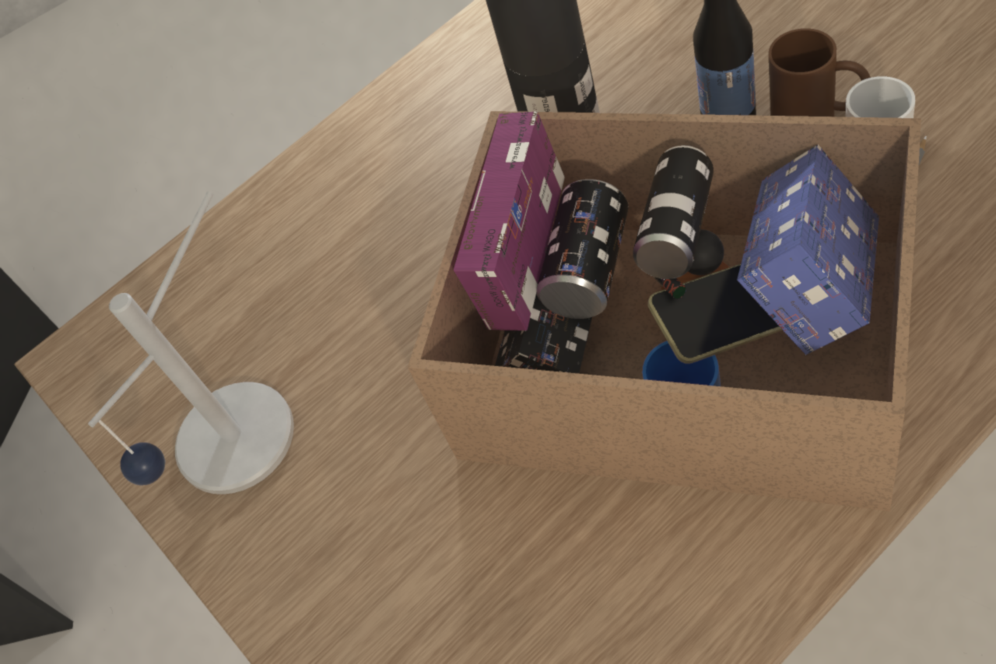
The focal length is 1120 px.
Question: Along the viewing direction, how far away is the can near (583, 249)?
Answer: About 101.7 cm

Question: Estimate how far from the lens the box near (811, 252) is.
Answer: About 90.8 cm

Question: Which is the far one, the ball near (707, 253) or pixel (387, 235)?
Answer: Pixel (387, 235)

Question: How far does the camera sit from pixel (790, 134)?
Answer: About 102.6 cm

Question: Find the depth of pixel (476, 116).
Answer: About 135.4 cm

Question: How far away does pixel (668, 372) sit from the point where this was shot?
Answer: About 103.5 cm

